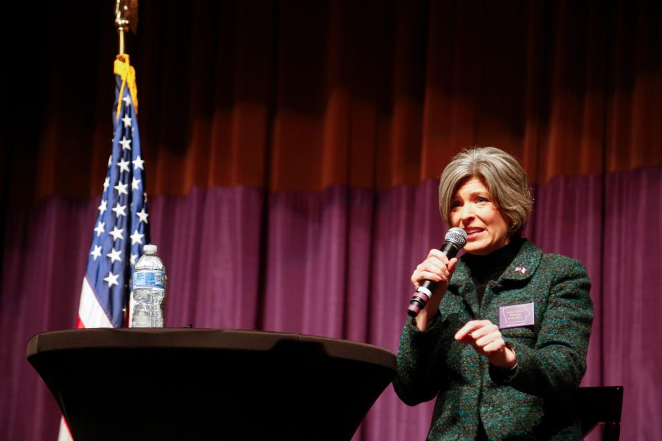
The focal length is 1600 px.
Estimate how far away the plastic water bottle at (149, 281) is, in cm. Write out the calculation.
Edges: (151, 244), (147, 327)
True size: about 22.5 cm
Size in the image = sqrt((151 - 147)^2 + (327 - 244)^2) = 83 px
Depth = focal length * true size / size in the image = 1600 * 22.5 / 83 = 433.7 cm
